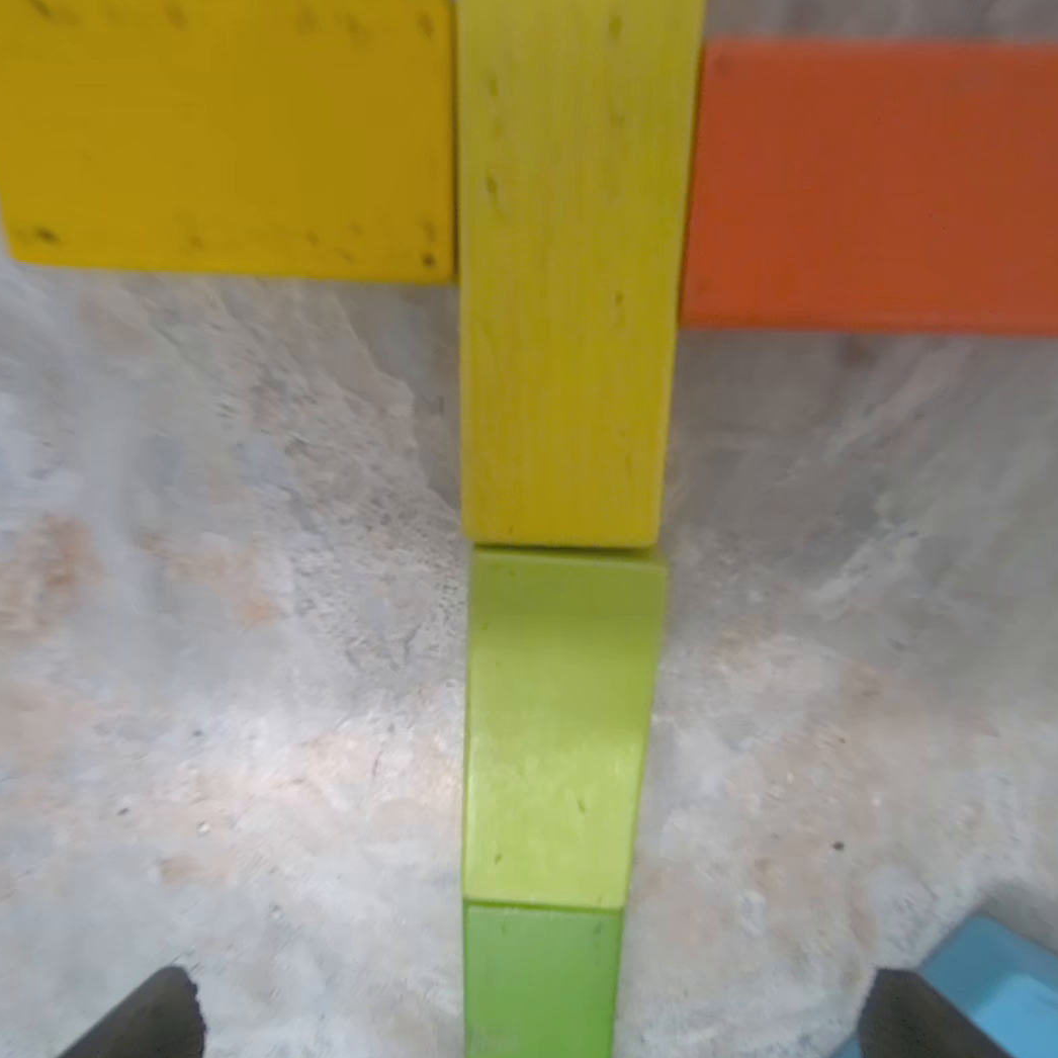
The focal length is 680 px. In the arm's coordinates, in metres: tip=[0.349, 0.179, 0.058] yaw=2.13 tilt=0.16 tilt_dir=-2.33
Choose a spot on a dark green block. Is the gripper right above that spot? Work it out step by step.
Dark green block: at (543, 959)
Going straight down, the gripper lands at: (542, 868)
Error right in the picture ≈ 0.000 m
Error up in the picture ≈ -0.020 m
Picture right, in the arm's axes = (cos(yaw), sin(yaw)) = (cos(2.13), sin(2.13)) = (-0.531, 0.848)
Picture up, in the arm's axes = (-sin(yaw), cos(yaw)) = (-0.848, -0.531)
Move = error right × picture right + error up × picture up = 0.000 × (-0.531, 0.848) + (-0.020) × (-0.848, -0.531) = (0.017, 0.011) m
Goal = tip + move = (0.349, 0.179) + (0.017, 0.011) = (0.366, 0.190) m
Length of the move = √(0.017² + 0.011²) = 0.02025 m
Lined up (within 0.02 m)? 0.02025 ≥ 0.02, so no
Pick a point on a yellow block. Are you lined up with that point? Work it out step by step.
Yellow block: at (212, 128)
Going straight down, the gripper lands at: (542, 868)
Error right in the picture ≈ -0.042 m
Error up in the picture ≈ 0.105 m
Picture right, in the arm's axes = (cos(yaw), sin(yaw)) = (cos(2.13), sin(2.13)) = (-0.531, 0.848)
Picture up, in the arm's axes = (-sin(yaw), cos(yaw)) = (-0.848, -0.531)
Move = error right × picture right + error up × picture up = -0.042 × (-0.531, 0.848) + 0.105 × (-0.848, -0.531) = (-0.067, -0.091) m
Goal = tip + move = (0.349, 0.179) + (-0.067, -0.091) = (0.282, 0.088) m
Length of the move = √((-0.067)² + (-0.091)²) = 0.113 m
Lined up (within 0.02 m)? 0.113 ≥ 0.02, so no
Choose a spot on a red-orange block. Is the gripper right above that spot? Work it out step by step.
Red-orange block: at (935, 187)
Going straight down, the gripper lands at: (542, 868)
Error right in the picture ≈ 0.049 m
Error up in the picture ≈ 0.098 m
Picture right, in the arm's axes = (cos(yaw), sin(yaw)) = (cos(2.13), sin(2.13)) = (-0.531, 0.848)
Picture up, in the arm's axes = (-sin(yaw), cos(yaw)) = (-0.848, -0.531)
Move = error right × picture right + error up × picture up = 0.049 × (-0.531, 0.848) + 0.098 × (-0.848, -0.531) = (-0.109, -0.010) m
Goal = tip + move = (0.349, 0.179) + (-0.109, -0.010) = (0.240, 0.169) m
Length of the move = √((-0.109)² + (-0.010)²) = 0.109 m
Lined up (within 0.02 m)? 0.109 ≥ 0.02, so no
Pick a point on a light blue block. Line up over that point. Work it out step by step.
Light blue block: at (1022, 992)
Going straight down, the gripper lands at: (542, 868)
Error right in the picture ≈ 0.090 m
Error up in the picture ≈ -0.024 m
Picture right, in the arm's axes = (cos(yaw), sin(yaw)) = (cos(2.13), sin(2.13)) = (-0.531, 0.848)
Picture up, in the arm's axes = (-sin(yaw), cos(yaw)) = (-0.848, -0.531)
Move = error right × picture right + error up × picture up = 0.090 × (-0.531, 0.848) + (-0.024) × (-0.848, -0.531) = (-0.027, 0.089) m
Goal = tip + move = (0.349, 0.179) + (-0.027, 0.089) = (0.322, 0.268) m
Length of the move = √((-0.027)² + 0.089²) = 0.093 m
Lined up already (within 0.02 m)? 0.093 ≥ 0.02, so no
